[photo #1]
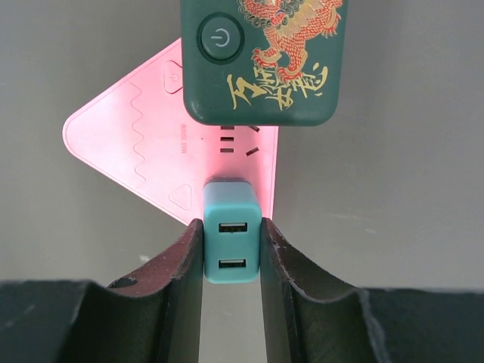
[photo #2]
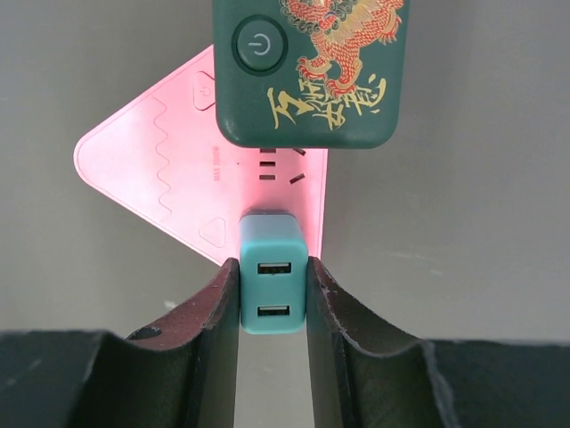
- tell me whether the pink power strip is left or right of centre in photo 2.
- Left
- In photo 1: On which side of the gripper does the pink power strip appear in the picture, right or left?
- Left
